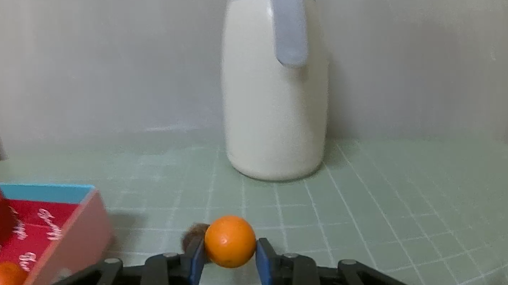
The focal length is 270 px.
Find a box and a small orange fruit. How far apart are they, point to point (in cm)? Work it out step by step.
Box: pixel (18, 234), depth ≈ 23.2 cm
Small orange fruit: pixel (229, 239), depth ≈ 13.5 cm
Gap in the image plane ≈ 25.1 cm
Depth gap = 23.2 − 13.5 = 9.7 cm
Total distance = √(gap in the image plane² + depth gap²) = √(25.1² + 9.7²) = 26.9 cm
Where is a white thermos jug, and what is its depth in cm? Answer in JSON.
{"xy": [291, 129], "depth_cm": 27.3}
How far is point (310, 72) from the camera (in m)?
0.244
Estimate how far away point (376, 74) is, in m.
0.372
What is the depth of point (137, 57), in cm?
38.3
